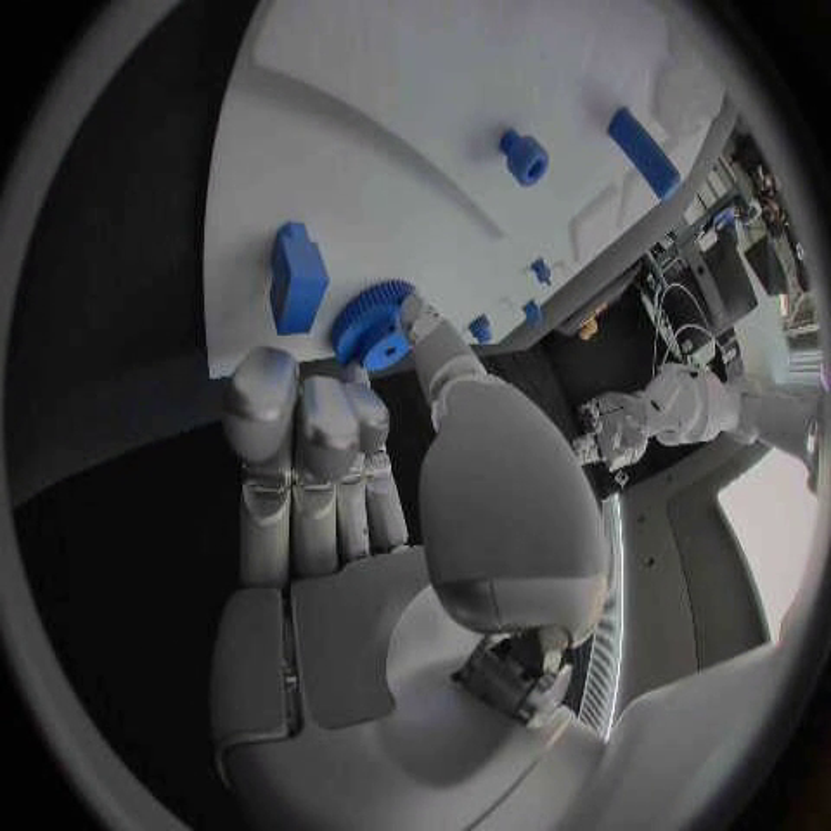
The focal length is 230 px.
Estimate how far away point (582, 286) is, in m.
0.375
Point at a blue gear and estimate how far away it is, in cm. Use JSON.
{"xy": [367, 329], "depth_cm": 12.9}
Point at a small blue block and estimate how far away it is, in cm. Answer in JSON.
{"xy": [298, 272], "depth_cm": 5.6}
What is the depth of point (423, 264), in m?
0.119
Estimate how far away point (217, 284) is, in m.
0.064
